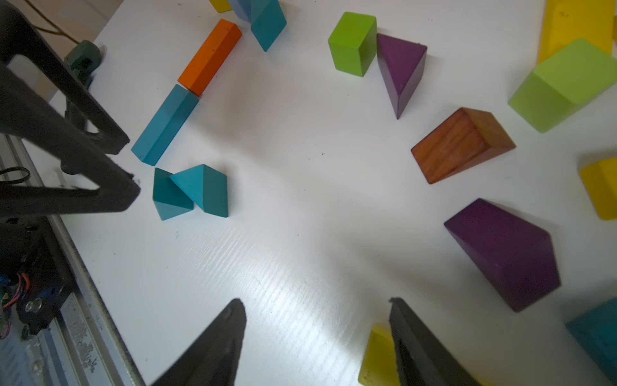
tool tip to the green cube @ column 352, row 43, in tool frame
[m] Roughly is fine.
0.03 m right, 0.11 m up and 0.14 m forward
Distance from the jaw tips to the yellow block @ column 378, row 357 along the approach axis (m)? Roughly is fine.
0.01 m
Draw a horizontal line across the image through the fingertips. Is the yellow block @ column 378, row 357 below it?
yes
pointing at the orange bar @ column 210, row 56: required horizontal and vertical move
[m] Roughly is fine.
0.12 m left and 0.10 m up
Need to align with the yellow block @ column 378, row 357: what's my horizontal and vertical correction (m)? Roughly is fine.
0.04 m right and 0.05 m down
